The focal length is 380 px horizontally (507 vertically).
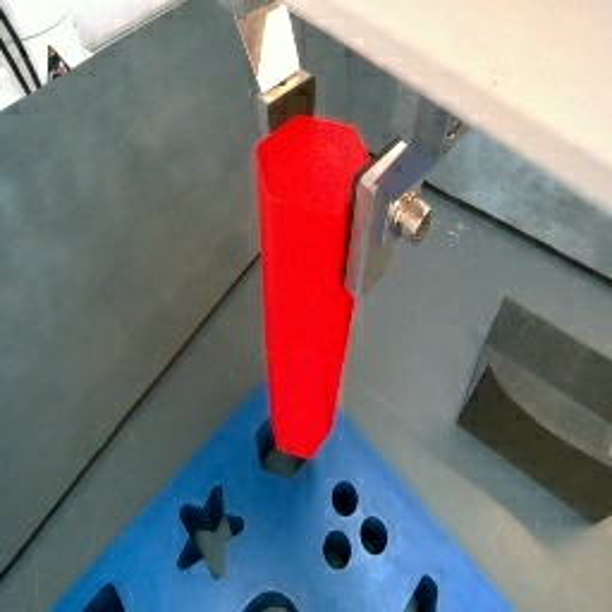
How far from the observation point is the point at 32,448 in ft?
0.970

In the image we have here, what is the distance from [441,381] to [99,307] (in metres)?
0.324

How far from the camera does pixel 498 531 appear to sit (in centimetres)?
30.3

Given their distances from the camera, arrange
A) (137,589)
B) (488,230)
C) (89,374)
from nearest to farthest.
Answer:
(137,589) < (89,374) < (488,230)

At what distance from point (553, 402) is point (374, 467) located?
200mm

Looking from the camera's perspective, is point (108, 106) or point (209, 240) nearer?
point (108, 106)

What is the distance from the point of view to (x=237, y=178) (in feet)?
1.389

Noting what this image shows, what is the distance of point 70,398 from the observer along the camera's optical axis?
0.314 metres

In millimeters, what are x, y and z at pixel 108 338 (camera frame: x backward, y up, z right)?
(-335, -20, -171)

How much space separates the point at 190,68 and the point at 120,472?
308mm

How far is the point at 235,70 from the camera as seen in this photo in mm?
426

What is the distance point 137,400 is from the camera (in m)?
0.350

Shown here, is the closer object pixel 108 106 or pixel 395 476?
pixel 395 476

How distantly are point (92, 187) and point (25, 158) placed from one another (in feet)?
0.162

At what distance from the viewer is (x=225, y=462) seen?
27.8 centimetres

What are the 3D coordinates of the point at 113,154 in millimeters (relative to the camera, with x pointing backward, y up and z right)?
(-342, 107, -170)

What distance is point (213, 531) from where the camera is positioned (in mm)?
296

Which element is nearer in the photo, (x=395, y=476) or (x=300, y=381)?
(x=300, y=381)

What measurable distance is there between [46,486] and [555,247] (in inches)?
21.78

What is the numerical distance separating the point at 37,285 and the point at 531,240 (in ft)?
1.735

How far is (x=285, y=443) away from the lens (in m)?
0.217

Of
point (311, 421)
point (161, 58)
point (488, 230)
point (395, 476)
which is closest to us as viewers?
point (311, 421)

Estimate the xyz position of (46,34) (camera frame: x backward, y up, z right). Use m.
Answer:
(-0.405, 0.224, -0.275)
